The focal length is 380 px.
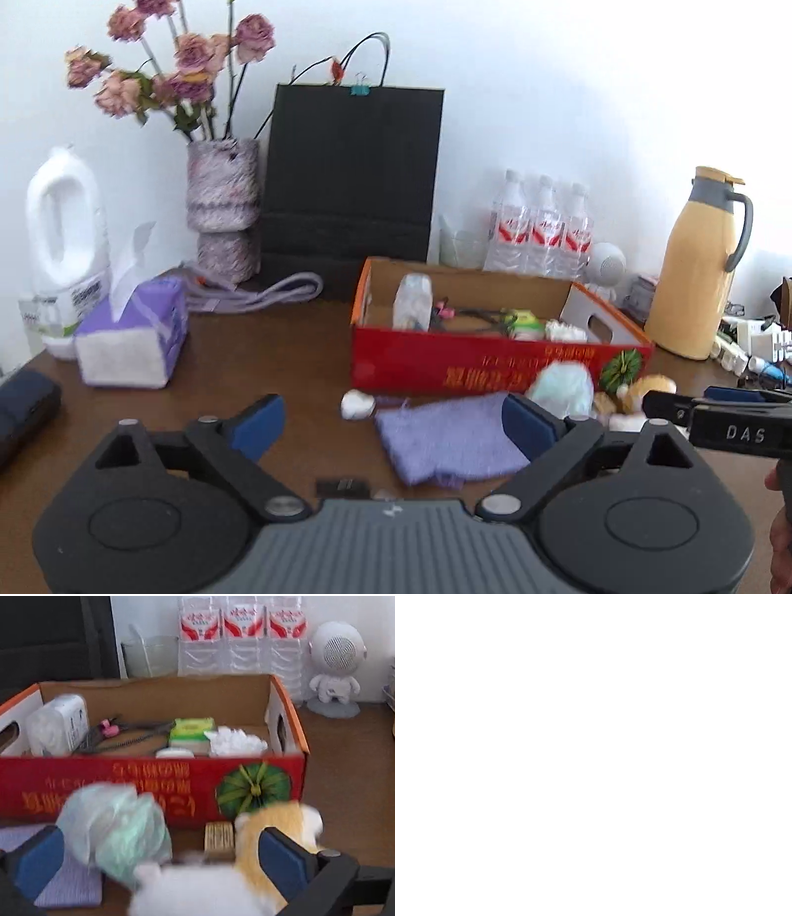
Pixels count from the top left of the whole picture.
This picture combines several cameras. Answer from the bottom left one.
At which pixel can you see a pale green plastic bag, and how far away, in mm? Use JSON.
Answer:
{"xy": [115, 828], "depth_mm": 240}

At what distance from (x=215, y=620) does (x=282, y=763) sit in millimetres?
308

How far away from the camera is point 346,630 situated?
48.9 centimetres

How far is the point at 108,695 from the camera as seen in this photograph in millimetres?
503

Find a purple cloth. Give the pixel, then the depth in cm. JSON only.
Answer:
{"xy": [70, 879], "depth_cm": 25.6}

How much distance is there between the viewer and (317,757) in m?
0.423

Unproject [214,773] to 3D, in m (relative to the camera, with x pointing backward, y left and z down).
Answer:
(-0.286, -0.013, 0.013)

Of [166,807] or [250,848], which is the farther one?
[166,807]

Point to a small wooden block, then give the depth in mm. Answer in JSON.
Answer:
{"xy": [219, 836], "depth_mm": 290}

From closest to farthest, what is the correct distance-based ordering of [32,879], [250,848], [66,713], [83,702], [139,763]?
1. [32,879]
2. [250,848]
3. [139,763]
4. [66,713]
5. [83,702]

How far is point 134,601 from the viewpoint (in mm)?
564

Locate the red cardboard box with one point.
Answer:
[121, 783]

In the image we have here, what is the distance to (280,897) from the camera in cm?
18.1

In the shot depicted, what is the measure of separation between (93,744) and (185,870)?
11.67 inches

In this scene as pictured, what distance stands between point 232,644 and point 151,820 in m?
0.346

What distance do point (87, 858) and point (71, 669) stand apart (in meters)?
0.344

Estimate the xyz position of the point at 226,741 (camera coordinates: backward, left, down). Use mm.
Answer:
(-394, -30, -15)

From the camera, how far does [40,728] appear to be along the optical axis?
1.340 feet

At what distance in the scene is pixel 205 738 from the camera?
1.409ft

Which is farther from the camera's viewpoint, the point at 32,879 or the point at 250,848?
the point at 250,848

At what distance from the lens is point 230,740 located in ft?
1.302
